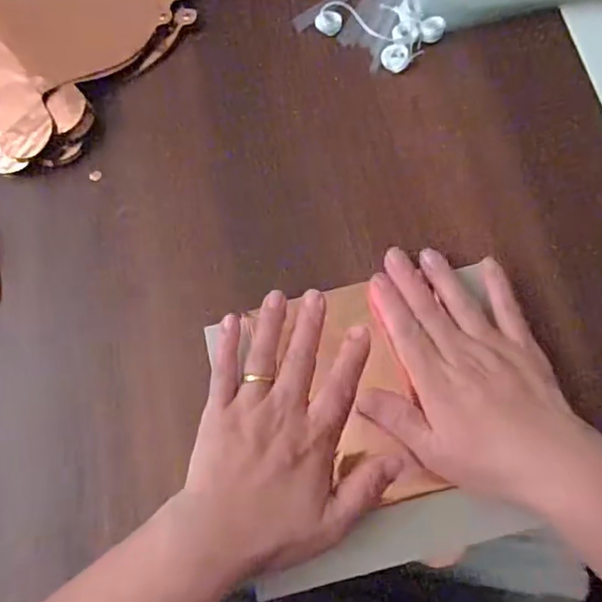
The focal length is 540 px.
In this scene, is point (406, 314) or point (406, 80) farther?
point (406, 80)

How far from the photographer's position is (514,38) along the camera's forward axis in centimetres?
42.1

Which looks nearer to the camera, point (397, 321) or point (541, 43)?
point (397, 321)

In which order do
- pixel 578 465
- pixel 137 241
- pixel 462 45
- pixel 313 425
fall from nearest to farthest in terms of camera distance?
pixel 578 465
pixel 313 425
pixel 137 241
pixel 462 45

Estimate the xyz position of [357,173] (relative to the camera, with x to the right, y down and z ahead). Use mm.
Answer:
(41, -92, 392)

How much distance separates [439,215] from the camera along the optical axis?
0.381 metres

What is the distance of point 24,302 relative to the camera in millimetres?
360

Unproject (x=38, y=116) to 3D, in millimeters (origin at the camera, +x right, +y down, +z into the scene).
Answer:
(-184, -129, 378)

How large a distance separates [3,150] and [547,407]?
1.269 feet

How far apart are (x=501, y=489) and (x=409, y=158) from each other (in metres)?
0.233

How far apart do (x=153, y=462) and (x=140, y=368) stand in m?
0.061

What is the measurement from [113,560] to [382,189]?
0.936 feet

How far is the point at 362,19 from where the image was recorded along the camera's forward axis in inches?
16.45

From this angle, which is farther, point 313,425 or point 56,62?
point 56,62

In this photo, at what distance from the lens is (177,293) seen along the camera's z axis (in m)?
0.365

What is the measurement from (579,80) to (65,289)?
40.7 cm

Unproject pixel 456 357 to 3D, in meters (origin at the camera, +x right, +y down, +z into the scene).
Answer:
(0.091, 0.033, 0.317)

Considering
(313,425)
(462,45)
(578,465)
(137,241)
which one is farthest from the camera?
(462,45)

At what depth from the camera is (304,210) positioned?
386mm

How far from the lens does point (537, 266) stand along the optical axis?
1.199 ft

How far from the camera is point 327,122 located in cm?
40.4

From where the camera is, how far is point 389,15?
0.420m

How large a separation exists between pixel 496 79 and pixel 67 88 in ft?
1.045
